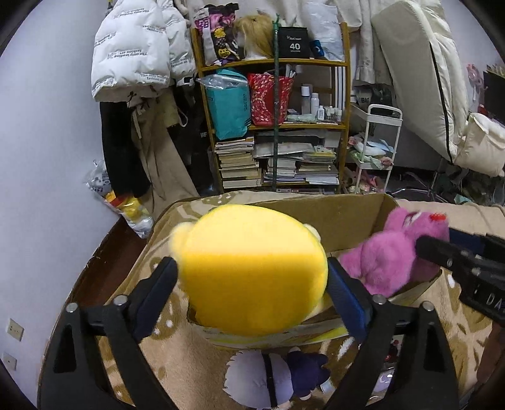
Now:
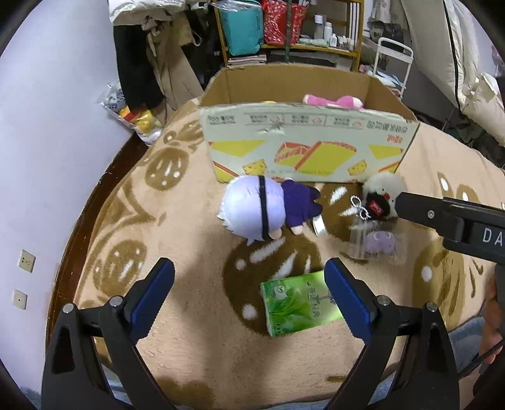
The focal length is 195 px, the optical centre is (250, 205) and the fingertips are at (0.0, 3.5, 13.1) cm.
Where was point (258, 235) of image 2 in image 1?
[267, 407]
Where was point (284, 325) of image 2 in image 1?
out of view
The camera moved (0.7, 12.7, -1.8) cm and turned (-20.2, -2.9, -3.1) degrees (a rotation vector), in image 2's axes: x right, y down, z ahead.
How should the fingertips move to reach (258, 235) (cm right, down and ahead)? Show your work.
In image 1: (267, 407)
Lens distortion: too large to triangulate
Estimated depth ≈ 19.8 cm
Right of the camera = (x - centre x) · depth / focal length = (258 - 250) · 19.8 / 195 = 0.8 cm
Down from the camera = (y - centre y) · depth / focal length = (235 - 205) · 19.8 / 195 = 3.0 cm
From the fingertips = (right, down, depth) - fingertips = (0.8, 3.0, 19.8) - (0.0, 3.5, 13.1) = (0.8, -0.5, 6.7) cm
If I closed now, would that point be between the fingertips? no
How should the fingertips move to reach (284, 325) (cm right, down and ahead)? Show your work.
In image 1: out of view, so can't triangulate
Estimated depth ≈ 14.6 cm
Right of the camera ≈ 3.0 cm
Down from the camera ≈ 10.6 cm
From the fingertips = (right, down, depth) - fingertips = (3.0, 10.6, 14.6) - (0.0, 3.5, 13.1) = (3.0, 7.1, 1.5) cm
If I closed now, would that point be between the fingertips? no
